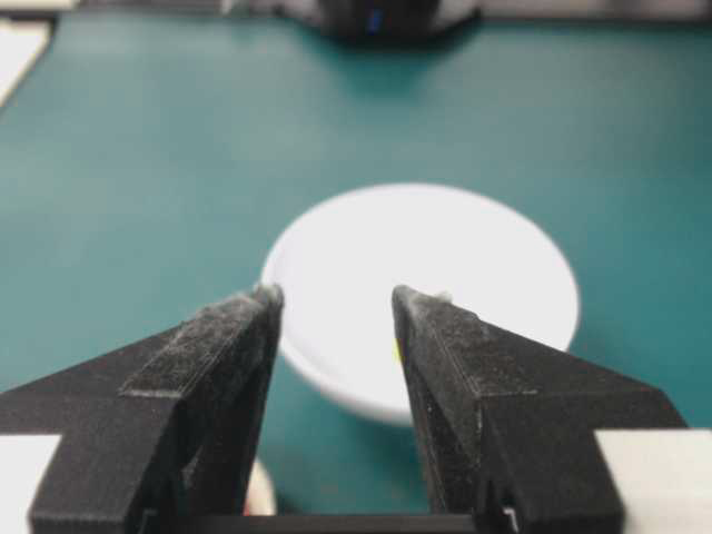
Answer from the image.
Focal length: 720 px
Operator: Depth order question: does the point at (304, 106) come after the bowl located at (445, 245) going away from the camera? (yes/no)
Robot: Yes
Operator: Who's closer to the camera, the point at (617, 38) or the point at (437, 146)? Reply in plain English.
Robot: Going with the point at (437, 146).
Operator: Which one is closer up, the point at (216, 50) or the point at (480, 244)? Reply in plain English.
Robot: The point at (480, 244) is closest.
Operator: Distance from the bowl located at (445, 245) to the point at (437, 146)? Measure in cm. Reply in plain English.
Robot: About 16.1 cm apart.
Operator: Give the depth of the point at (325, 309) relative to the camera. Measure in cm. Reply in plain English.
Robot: Its depth is about 40.7 cm.
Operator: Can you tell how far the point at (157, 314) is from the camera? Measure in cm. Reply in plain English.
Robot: The point at (157, 314) sits about 43.3 cm away.
